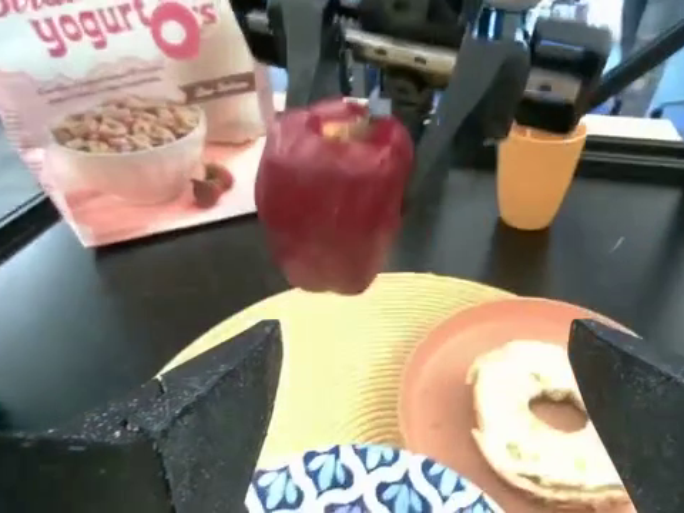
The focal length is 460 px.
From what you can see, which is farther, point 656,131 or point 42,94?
point 656,131

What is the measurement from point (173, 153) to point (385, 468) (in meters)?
0.35

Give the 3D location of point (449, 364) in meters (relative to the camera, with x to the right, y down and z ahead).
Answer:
(0.078, 0.078, 0.327)

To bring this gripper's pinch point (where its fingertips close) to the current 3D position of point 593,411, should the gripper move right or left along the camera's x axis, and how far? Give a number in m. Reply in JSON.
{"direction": "right", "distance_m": 0.032}

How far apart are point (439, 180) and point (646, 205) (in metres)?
0.40

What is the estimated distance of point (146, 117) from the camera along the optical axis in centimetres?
43.2

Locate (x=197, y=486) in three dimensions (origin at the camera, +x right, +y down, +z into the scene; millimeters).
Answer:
(-21, 34, 70)

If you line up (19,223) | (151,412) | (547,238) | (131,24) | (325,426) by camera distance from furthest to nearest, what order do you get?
(19,223) > (547,238) > (131,24) > (325,426) > (151,412)

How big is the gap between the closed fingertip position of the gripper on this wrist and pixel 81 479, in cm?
7.6

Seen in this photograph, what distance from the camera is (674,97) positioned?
8.405 ft

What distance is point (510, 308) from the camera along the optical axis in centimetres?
34.7

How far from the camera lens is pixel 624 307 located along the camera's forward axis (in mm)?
363

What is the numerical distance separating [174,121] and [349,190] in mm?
332

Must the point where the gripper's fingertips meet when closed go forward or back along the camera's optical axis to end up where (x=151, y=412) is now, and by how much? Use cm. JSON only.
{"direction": "back", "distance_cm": 4.2}

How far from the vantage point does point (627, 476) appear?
0.08 metres

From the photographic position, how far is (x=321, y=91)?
0.22m

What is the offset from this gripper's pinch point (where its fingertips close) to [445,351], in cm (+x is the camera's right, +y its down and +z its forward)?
(5.6, 5.0, 22.6)

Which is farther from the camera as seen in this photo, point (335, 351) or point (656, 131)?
point (656, 131)

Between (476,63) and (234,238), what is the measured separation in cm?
33.7

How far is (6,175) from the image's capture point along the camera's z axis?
244.8 centimetres

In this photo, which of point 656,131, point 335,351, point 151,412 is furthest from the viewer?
point 656,131

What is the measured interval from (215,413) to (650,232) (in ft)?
1.61

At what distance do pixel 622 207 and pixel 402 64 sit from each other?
1.217 ft

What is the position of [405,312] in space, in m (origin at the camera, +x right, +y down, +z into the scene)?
(0.053, 0.046, 0.376)

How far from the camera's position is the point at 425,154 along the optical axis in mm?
194

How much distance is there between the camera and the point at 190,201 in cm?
48.2

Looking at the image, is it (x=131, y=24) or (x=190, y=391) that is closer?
(x=190, y=391)
